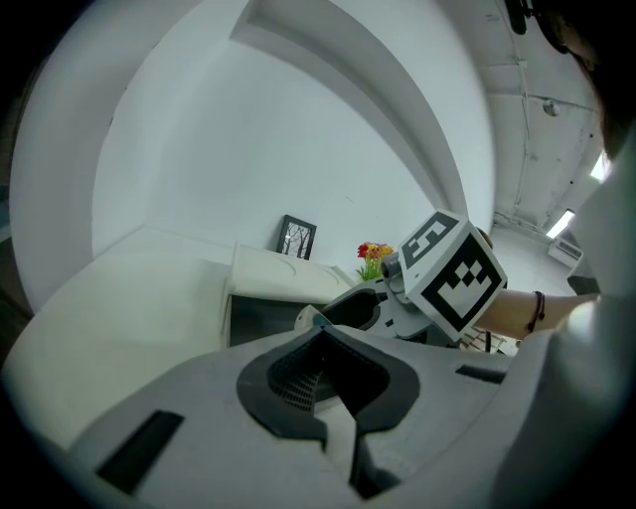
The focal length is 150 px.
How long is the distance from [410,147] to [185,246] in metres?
0.971

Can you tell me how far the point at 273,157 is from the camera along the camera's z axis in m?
0.367

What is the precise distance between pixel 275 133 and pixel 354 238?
46.7 centimetres

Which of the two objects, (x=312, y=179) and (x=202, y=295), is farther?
(x=312, y=179)

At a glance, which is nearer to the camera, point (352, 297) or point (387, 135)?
point (352, 297)

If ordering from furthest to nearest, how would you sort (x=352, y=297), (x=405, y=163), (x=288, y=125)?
1. (x=405, y=163)
2. (x=288, y=125)
3. (x=352, y=297)

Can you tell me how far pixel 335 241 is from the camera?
57.3 centimetres

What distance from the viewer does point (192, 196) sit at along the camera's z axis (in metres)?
0.306

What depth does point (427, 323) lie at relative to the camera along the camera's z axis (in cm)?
9.5

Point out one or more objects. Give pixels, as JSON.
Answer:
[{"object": "dark band", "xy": [537, 310]}]

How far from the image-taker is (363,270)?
400 mm

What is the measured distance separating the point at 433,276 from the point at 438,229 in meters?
0.048

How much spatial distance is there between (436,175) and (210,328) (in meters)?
1.224

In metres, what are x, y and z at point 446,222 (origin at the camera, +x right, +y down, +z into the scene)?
(0.102, -0.025, 0.097)

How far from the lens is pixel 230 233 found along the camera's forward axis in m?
0.389

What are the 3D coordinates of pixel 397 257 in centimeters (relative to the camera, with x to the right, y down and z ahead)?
(8.1, 0.5, 14.5)

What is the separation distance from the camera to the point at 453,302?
7.8 cm

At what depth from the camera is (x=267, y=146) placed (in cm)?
34.8
